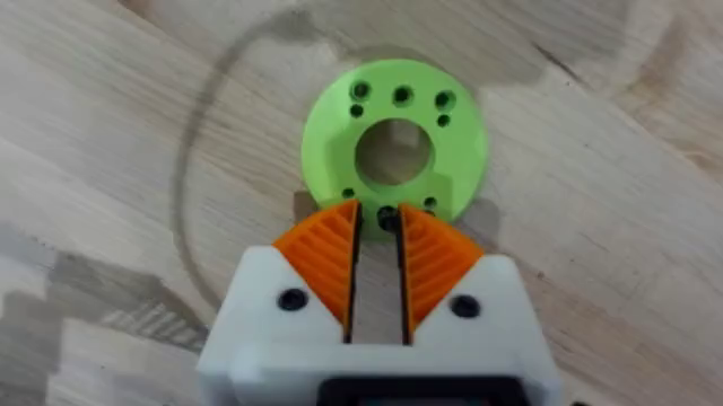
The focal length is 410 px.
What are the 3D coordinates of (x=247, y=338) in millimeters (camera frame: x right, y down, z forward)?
(-36, 44, 127)

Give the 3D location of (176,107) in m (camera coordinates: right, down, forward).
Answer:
(-0.094, -0.045, 0.206)

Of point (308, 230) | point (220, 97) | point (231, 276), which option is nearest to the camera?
point (308, 230)

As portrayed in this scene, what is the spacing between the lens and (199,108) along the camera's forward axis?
0.676ft

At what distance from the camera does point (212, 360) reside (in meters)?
0.119

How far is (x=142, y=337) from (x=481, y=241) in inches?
8.24

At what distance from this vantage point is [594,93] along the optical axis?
0.667 feet

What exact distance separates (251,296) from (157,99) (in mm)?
121

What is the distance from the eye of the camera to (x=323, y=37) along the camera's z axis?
0.195 meters

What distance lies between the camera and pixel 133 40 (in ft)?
0.642

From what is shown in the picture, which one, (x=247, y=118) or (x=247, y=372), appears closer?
(x=247, y=372)

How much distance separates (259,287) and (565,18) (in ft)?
0.592

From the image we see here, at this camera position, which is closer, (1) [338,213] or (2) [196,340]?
(1) [338,213]

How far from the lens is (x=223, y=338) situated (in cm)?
12.6

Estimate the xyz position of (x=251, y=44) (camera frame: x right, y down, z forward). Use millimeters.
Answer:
(-54, -73, 196)

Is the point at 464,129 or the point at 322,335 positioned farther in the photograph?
the point at 464,129

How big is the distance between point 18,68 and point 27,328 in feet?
0.506

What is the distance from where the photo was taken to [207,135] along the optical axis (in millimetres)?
210

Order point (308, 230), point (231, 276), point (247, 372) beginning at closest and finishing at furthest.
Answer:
point (247, 372), point (308, 230), point (231, 276)

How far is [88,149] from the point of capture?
213 millimetres

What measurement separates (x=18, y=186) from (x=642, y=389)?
384mm

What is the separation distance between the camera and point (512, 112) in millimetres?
206

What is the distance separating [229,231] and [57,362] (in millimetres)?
147
